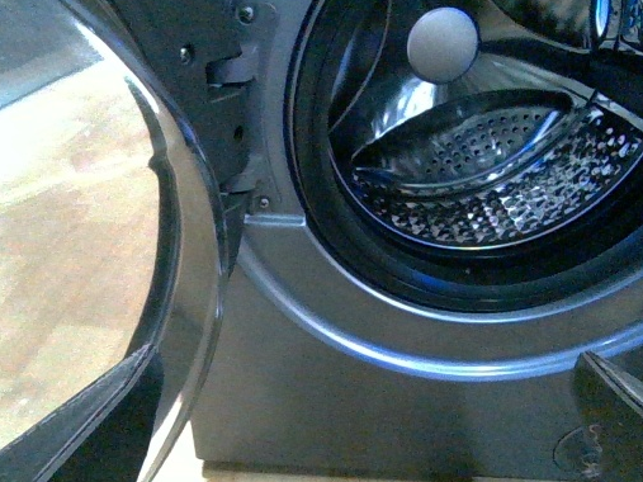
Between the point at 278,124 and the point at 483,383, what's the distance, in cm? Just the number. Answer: 35.8
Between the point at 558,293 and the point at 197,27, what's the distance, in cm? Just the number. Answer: 41.0
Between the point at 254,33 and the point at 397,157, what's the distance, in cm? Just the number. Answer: 52.7
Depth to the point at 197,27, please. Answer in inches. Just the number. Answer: 11.9
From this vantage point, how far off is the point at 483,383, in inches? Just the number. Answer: 21.7
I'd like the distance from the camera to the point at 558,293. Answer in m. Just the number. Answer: 0.504
